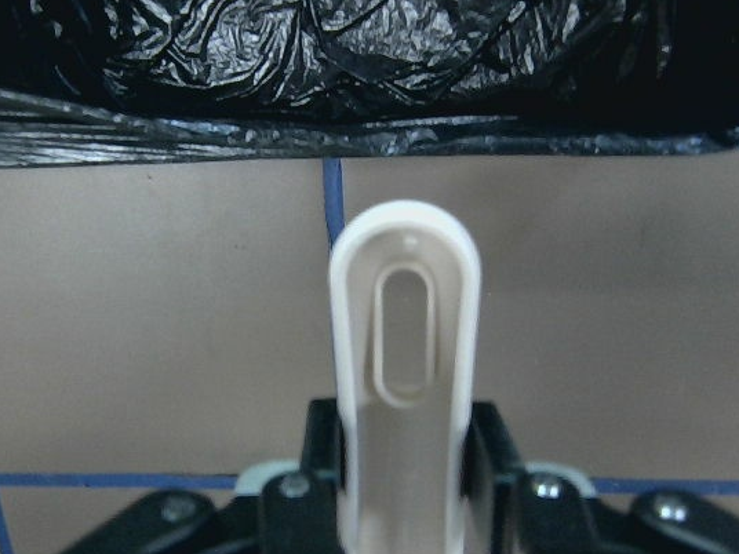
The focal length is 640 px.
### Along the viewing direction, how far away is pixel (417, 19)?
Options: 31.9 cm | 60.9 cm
31.9 cm

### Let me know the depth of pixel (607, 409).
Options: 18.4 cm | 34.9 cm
34.9 cm

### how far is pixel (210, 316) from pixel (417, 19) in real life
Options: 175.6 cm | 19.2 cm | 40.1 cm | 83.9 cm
19.2 cm

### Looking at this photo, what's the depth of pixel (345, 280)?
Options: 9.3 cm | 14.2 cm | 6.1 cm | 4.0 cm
14.2 cm

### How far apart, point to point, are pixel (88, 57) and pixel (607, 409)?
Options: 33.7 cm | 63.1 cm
33.7 cm

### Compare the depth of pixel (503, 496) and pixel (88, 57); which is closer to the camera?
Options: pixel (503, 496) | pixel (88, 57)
pixel (503, 496)

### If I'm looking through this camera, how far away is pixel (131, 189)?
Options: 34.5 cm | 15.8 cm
34.5 cm

